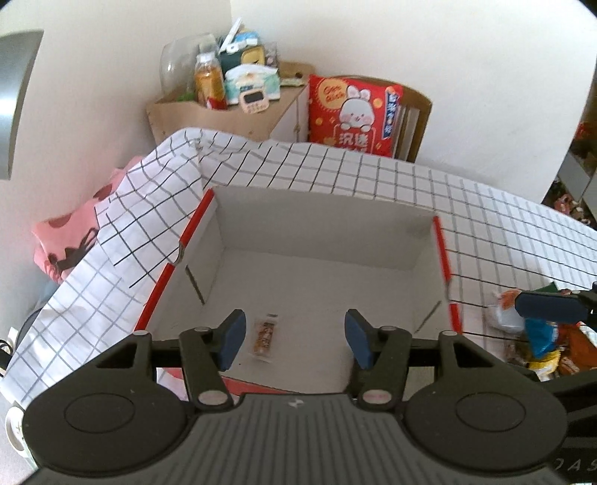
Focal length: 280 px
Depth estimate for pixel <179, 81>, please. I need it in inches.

Approximately 21.8 in.

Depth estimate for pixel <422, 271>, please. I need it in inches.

Approximately 12.4 in.

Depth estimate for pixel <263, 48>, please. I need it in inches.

Approximately 30.9 in.

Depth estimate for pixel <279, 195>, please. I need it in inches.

Approximately 12.6 in.

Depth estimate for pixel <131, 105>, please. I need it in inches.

Approximately 21.1 in.

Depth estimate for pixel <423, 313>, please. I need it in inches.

Approximately 11.3 in.

